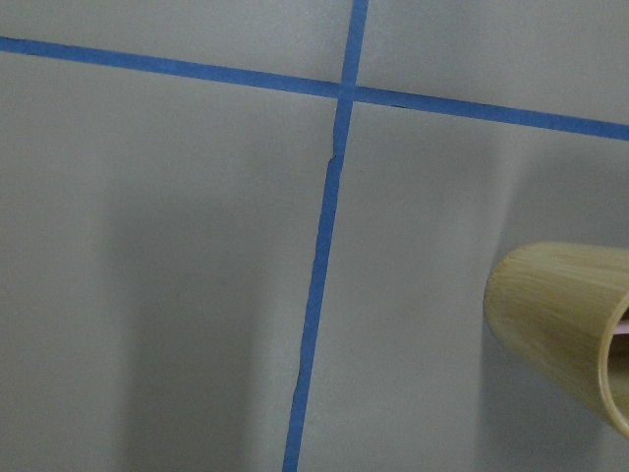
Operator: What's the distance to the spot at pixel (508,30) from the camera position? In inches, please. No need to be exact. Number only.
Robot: 12
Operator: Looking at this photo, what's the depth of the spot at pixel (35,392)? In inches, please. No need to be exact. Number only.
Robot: 12
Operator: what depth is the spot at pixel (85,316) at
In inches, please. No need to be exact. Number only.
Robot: 12
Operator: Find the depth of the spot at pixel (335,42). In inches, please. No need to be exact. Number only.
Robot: 12
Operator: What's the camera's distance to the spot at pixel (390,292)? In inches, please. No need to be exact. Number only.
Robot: 12
